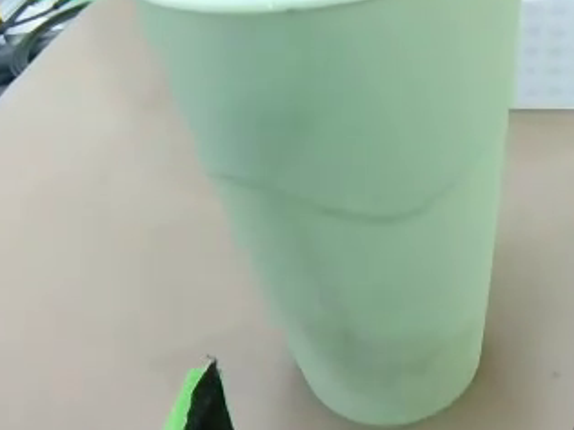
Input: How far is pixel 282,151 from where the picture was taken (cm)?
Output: 12 cm
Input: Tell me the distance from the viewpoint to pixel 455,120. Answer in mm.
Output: 123 mm
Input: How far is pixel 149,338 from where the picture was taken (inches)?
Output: 10 in
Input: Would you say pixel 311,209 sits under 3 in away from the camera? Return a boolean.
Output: False
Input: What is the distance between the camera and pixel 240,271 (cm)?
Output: 28 cm
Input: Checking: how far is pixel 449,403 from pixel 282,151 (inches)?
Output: 5 in
